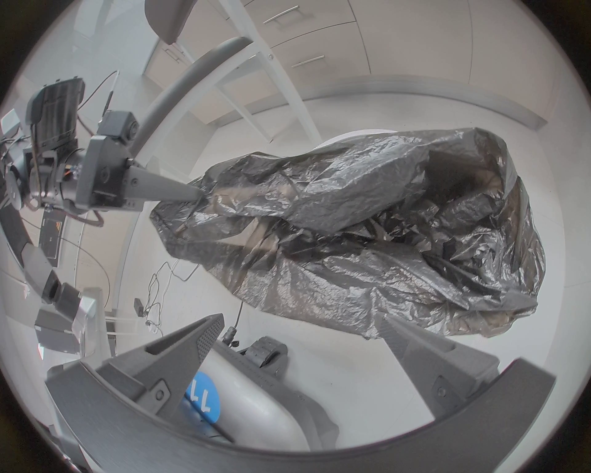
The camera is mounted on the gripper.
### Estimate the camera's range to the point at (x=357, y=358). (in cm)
Somewhere near 30.9 centimeters.

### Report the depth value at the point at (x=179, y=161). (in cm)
I'd say 100.0 centimeters.

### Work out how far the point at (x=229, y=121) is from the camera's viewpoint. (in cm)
About 102.7 centimeters from the camera.

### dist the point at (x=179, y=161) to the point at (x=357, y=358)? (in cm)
153.0 centimeters

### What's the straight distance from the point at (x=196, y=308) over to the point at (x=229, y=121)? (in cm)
Around 129.8 centimeters, point to point.

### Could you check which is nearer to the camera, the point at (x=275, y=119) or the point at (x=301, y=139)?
It's the point at (x=301, y=139).

